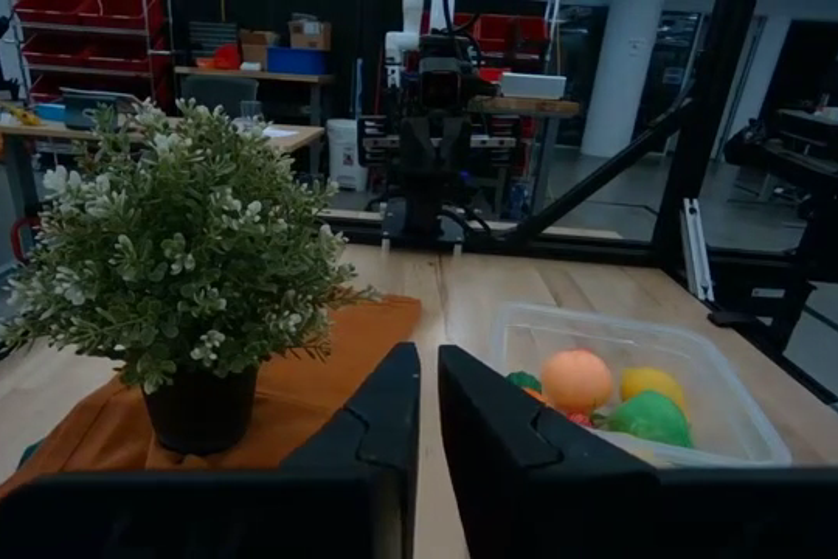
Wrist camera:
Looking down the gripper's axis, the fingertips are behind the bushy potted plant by 134mm.
